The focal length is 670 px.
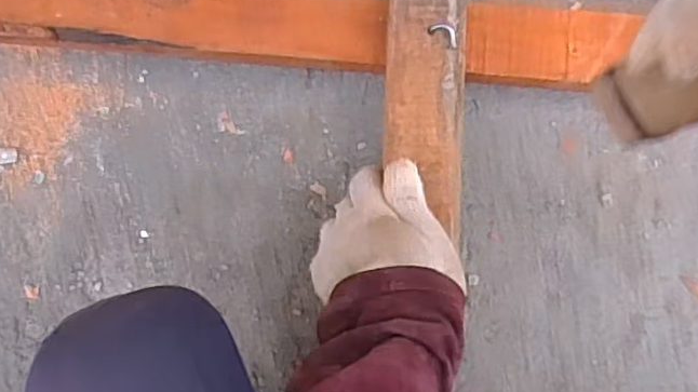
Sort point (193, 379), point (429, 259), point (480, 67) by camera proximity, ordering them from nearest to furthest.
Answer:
point (193, 379), point (429, 259), point (480, 67)

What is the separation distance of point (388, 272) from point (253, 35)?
0.227 meters

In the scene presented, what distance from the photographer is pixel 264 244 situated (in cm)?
57.6

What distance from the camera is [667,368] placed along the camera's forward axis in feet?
1.912

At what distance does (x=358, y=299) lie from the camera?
46.2 centimetres

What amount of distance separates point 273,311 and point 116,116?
22.0 cm

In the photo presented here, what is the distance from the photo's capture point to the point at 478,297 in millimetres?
582

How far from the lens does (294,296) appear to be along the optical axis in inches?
22.68

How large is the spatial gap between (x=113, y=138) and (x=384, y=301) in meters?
0.286

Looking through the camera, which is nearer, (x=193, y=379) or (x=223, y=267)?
(x=193, y=379)

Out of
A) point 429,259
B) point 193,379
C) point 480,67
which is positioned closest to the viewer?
point 193,379

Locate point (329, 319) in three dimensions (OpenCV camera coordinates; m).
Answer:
(-0.015, 0.083, 0.471)

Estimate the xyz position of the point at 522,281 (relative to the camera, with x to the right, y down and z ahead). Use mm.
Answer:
(138, 68, 581)

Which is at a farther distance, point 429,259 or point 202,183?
point 202,183

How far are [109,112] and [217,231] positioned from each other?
0.144 meters

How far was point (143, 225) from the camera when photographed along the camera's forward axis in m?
0.574

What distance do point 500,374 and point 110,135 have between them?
38.2 centimetres

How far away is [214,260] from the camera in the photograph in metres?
0.573

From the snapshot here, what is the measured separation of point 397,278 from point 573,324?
0.194m

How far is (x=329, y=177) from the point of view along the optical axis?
1.913ft

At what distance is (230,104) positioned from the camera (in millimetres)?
580

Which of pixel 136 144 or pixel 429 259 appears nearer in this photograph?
pixel 429 259

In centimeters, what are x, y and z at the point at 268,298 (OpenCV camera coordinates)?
(-6.9, 8.6, 57.4)
